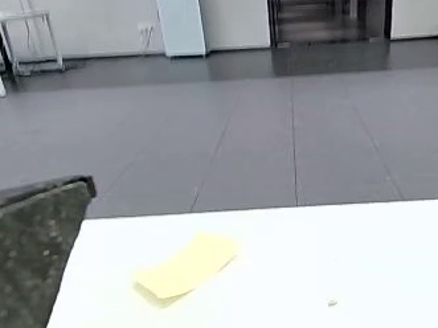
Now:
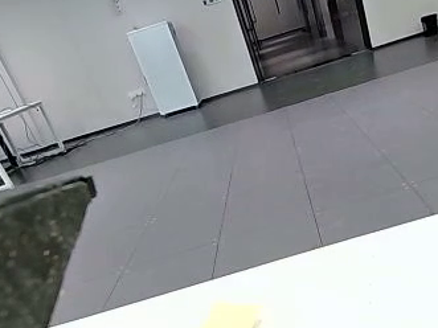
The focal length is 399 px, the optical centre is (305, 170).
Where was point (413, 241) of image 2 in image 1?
[386, 219]
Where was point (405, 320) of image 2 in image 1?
[363, 280]
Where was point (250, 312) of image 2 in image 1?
[229, 246]
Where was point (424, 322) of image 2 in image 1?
[379, 284]
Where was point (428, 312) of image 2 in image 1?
[384, 277]
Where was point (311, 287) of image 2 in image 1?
[287, 237]
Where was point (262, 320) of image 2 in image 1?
[239, 255]
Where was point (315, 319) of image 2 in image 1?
[286, 263]
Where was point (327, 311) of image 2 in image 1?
[298, 259]
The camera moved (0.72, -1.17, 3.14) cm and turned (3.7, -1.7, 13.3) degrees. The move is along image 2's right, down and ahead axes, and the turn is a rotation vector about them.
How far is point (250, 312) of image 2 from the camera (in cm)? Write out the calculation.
Match in image 1: (229, 246)
Lens distortion: small
With the camera's turn undone = (229, 246) rotated by (-3.7, 1.7, -13.3) degrees = (263, 287)
Disparity in y = 287 - 312 = -25 px
Pixels from centre = 287 - 170 = 117 px
Depth = (focal length × move down - pixels from centre × move ahead) / disparity = (399 × (-1.17) - 117 × 3.14) / (-25) = (-466.83 - 367.38) / (-25) = -834.21 / (-25) = 33.4 cm
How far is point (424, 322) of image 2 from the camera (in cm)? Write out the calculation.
Match in image 1: (379, 284)
Lens distortion: small
With the camera's turn undone = (379, 284) rotated by (-3.7, 1.7, -13.3) degrees = (421, 291)
Disparity in y = 291 - 322 = -31 px
Pixels from centre = 291 - 170 = 121 px
Depth = (focal length × move down - pixels from centre × move ahead) / disparity = (399 × (-1.17) - 121 × 3.14) / (-31) = (-466.83 - 379.94) / (-31) = -846.77 / (-31) = 27.3 cm
